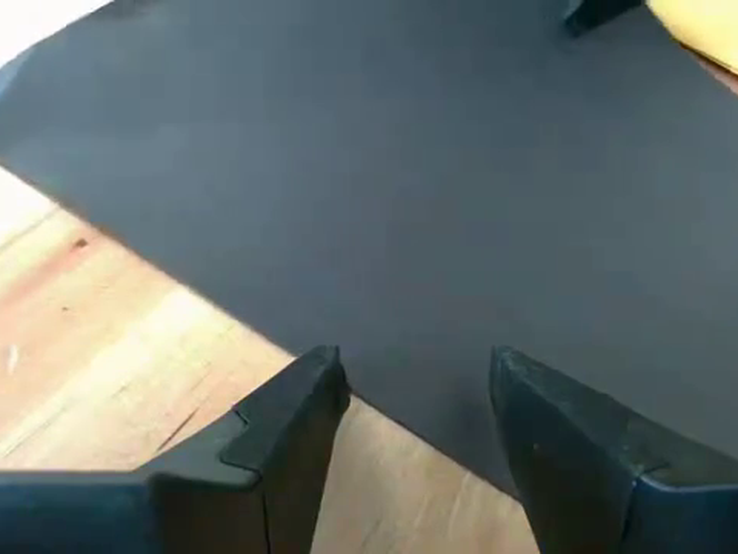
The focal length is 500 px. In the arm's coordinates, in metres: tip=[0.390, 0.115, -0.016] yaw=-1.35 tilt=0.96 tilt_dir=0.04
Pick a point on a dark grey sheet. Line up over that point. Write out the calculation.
Dark grey sheet: at (434, 182)
Spot straight below the gripper: (401, 382)
Gap right in the picture: about 0.010 m
Gap up in the picture: about 0.059 m
Picture right, in the arm's axes = (cos(yaw), sin(yaw)) = (cos(-1.35), sin(-1.35)) = (0.219, -0.976)
Picture up, in the arm's axes = (-sin(yaw), cos(yaw)) = (0.976, 0.219)
Move = gap right * picture right + gap up * picture up = 0.010 * (0.219, -0.976) + 0.059 * (0.976, 0.219) = (0.060, 0.003) m
New position = tip + move = (0.390, 0.115) + (0.060, 0.003) = (0.450, 0.118) m
Length of the move = sqrt(0.060^2 + 0.003^2) = 0.060 m
Already lined up (within 0.02 m)? 0.060 >= 0.02, so no
